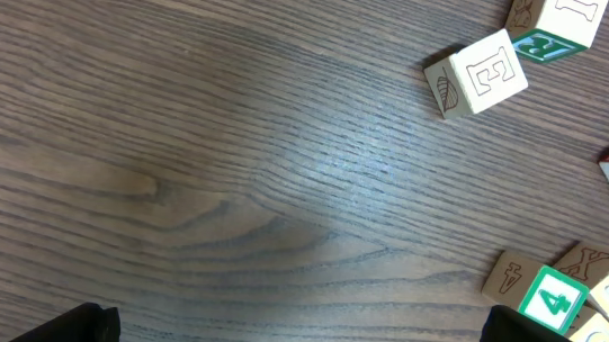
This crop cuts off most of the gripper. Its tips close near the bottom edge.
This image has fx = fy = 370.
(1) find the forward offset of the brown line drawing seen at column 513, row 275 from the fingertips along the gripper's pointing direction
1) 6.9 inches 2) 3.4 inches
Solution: 2)
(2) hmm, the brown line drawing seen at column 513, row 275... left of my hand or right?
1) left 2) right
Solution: 2)
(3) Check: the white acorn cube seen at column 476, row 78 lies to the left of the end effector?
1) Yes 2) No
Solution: 2)
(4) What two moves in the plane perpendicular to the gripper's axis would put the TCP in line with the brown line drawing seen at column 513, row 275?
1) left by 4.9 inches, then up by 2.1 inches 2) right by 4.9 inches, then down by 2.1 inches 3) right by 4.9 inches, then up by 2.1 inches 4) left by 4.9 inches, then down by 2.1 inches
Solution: 2)
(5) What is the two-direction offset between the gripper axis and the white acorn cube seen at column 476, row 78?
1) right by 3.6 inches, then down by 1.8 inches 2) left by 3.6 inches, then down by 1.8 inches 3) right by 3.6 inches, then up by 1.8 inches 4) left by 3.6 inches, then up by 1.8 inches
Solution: 3)
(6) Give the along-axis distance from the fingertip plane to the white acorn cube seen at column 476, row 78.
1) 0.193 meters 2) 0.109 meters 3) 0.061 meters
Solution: 2)
